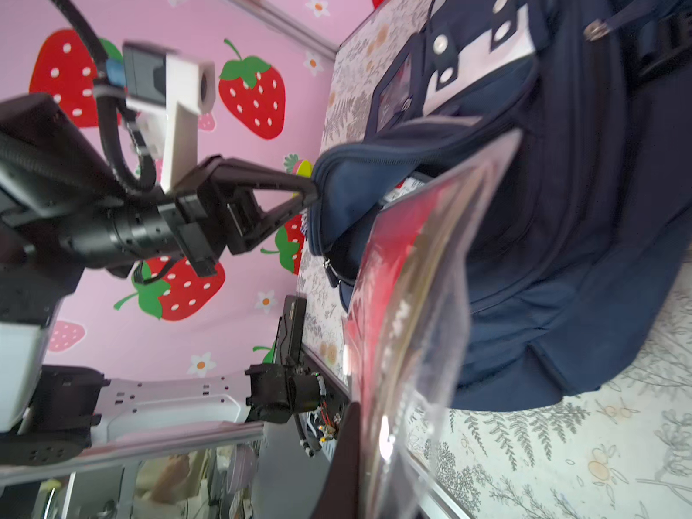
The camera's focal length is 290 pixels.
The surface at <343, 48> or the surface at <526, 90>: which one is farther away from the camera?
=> The surface at <343, 48>
